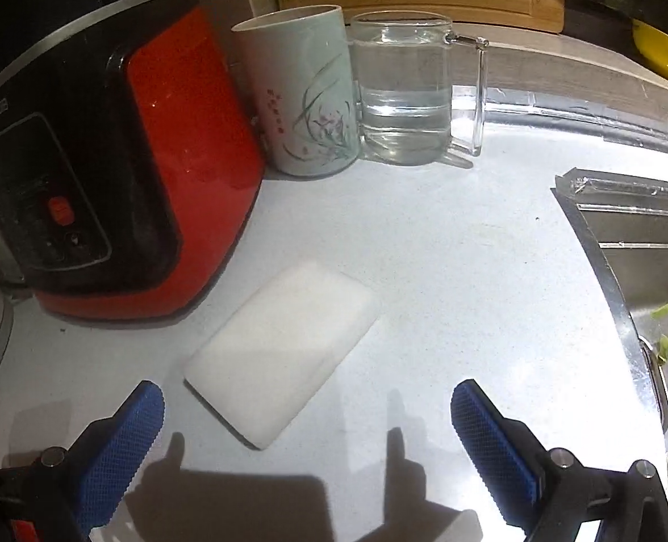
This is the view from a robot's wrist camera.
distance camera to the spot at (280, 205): 11 inches
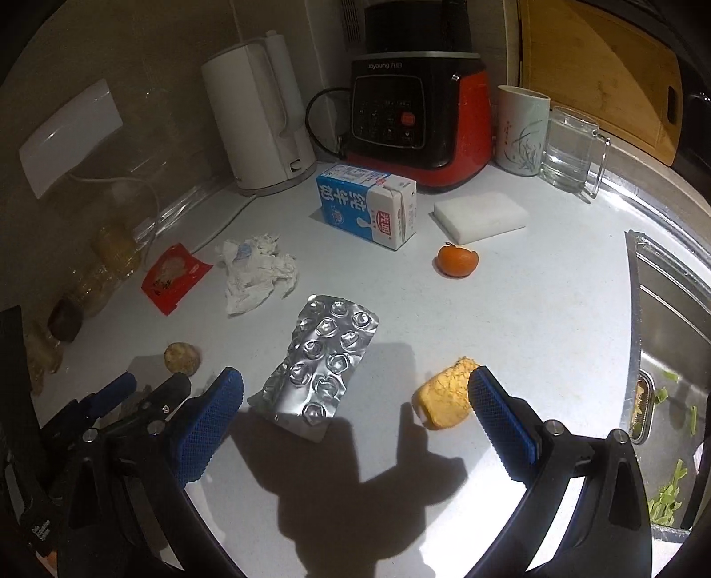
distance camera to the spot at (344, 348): 8 inches
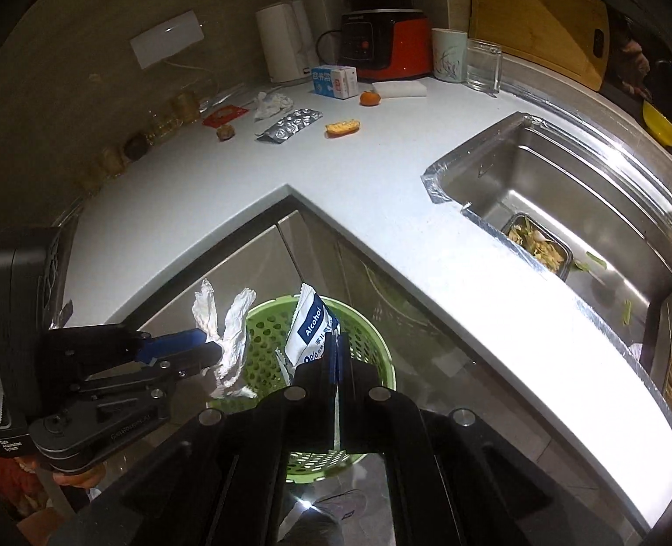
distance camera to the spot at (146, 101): 19 inches
